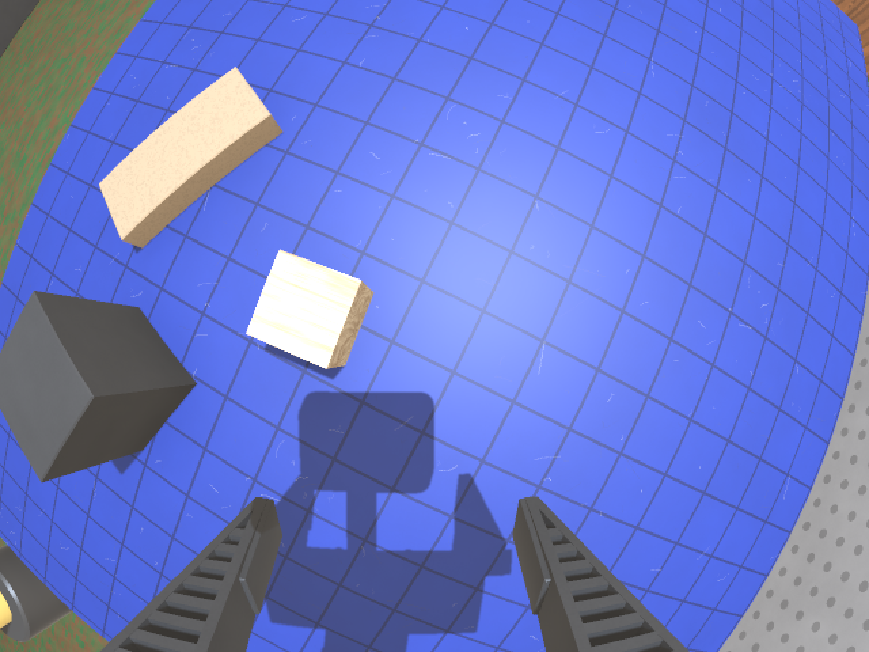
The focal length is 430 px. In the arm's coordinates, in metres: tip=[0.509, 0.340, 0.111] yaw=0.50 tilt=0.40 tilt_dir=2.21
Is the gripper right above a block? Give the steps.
Block: pixel (310, 310)
Where the gripper would land: (411, 449)
Gap right in the image ≈ -0.040 m
Gap up in the image ≈ 0.069 m
Image right, in the arm's axes = (cos(yaw), sin(yaw)) = (cos(0.50), sin(0.50)) = (0.878, 0.479)
Image up, in the arm's axes = (-sin(yaw), cos(yaw)) = (-0.479, 0.878)
Move = gap right × image right + gap up × image up = -0.040 × (0.878, 0.479) + 0.069 × (-0.479, 0.878) = (-0.068, 0.041) m
Goal = tip + move = (0.509, 0.340) + (-0.068, 0.041) = (0.441, 0.381) m
Length of the move = √((-0.068)² + 0.041²) = 0.079 m
Lined up (within 0.02 m)? 0.079 ≥ 0.02, so no
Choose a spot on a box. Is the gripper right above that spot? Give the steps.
Box: pixel (84, 382)
Where the gripper would land: (411, 449)
Gap right in the image ≈ -0.126 m
Gap up in the image ≈ 0.037 m
Image right, in the arm's axes = (cos(yaw), sin(yaw)) = (cos(0.50), sin(0.50)) = (0.878, 0.479)
Image up, in the arm's axes = (-sin(yaw), cos(yaw)) = (-0.479, 0.878)
Move = gap right × image right + gap up × image up = -0.126 × (0.878, 0.479) + 0.037 × (-0.479, 0.878) = (-0.128, -0.028) m
Goal = tip + move = (0.509, 0.340) + (-0.128, -0.028) = (0.381, 0.312) m
Length of the move = √((-0.128)² + (-0.028)²) = 0.131 m
Lined up (within 0.02 m)? 0.131 ≥ 0.02, so no
